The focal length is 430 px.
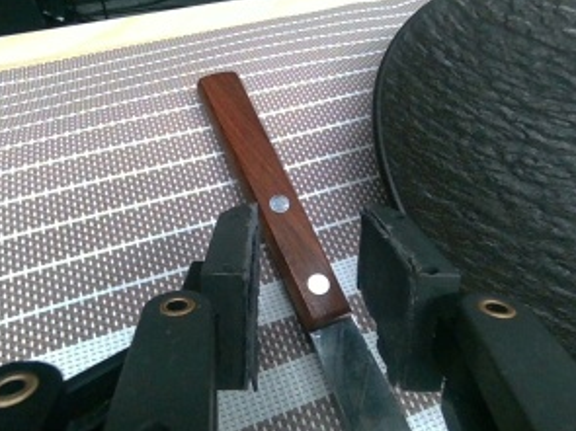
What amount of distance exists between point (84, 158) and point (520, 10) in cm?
17.8

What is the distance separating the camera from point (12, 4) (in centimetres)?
85.8

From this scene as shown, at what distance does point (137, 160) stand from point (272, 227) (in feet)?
0.205

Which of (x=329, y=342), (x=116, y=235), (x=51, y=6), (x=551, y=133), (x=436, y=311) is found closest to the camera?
(x=436, y=311)

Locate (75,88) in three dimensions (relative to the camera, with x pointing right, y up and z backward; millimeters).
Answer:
(-89, 53, -173)

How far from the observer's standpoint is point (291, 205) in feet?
0.364

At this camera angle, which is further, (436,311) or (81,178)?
(81,178)

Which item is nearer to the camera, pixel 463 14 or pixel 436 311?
pixel 436 311

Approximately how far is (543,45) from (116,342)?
0.613 ft

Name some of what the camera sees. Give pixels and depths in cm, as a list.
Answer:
- knife (280,217): 10.8 cm
- plate (545,155): 14.4 cm

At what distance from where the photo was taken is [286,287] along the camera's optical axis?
114mm

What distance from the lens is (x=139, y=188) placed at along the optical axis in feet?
0.444

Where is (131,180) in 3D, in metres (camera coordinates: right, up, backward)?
(-0.051, 0.011, -0.136)

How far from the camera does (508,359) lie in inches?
2.32

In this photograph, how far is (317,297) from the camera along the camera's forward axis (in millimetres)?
99

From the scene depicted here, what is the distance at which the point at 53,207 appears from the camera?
0.129 meters

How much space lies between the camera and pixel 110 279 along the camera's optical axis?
119mm

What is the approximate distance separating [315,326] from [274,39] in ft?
0.477
